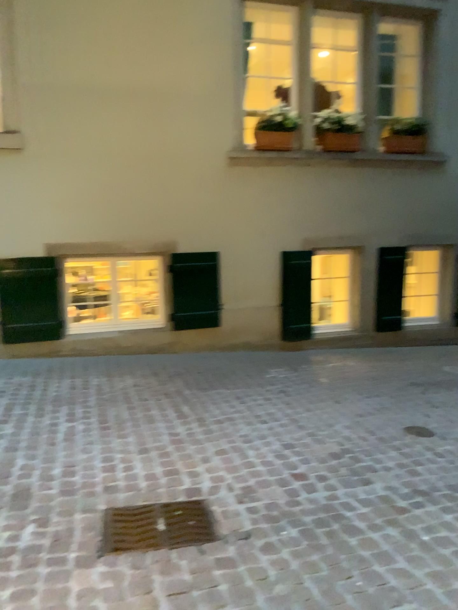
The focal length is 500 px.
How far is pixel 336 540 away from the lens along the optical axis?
7.04ft

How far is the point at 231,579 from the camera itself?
1.89 m

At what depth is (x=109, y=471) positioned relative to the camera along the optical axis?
2734 mm

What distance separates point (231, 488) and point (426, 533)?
3.09 ft

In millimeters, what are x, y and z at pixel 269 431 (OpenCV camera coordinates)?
(275, 880, 3336)

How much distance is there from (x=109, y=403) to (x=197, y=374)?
3.33ft

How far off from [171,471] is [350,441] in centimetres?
118

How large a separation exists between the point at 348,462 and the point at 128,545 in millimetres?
1372

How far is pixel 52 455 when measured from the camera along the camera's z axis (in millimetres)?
2895

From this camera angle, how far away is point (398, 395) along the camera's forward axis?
13.6 feet

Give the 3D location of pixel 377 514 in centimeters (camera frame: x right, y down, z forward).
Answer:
(69, 101, 235)

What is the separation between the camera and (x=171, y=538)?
2158 millimetres

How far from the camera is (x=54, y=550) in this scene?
204 cm

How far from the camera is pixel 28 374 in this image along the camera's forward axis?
438cm

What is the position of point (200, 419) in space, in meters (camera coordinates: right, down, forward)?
(-0.19, 0.84, 3.51)

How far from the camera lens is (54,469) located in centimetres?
273
